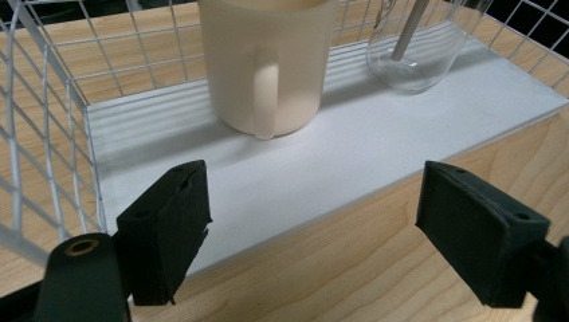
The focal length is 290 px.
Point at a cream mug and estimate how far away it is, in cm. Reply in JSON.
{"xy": [266, 36], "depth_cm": 14.6}
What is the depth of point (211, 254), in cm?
15.9
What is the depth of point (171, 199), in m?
0.072
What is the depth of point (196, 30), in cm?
31.4
